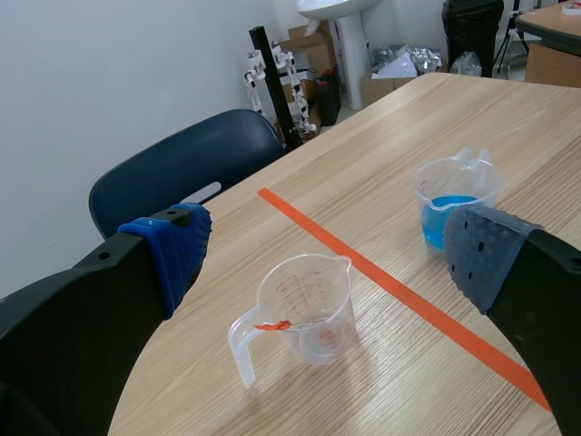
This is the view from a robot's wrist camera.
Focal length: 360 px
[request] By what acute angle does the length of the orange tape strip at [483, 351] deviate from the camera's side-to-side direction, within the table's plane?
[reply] 56°.
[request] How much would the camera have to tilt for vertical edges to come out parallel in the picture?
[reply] 36°.
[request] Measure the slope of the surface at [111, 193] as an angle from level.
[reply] 59°.
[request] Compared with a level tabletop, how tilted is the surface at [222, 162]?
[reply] 72°.
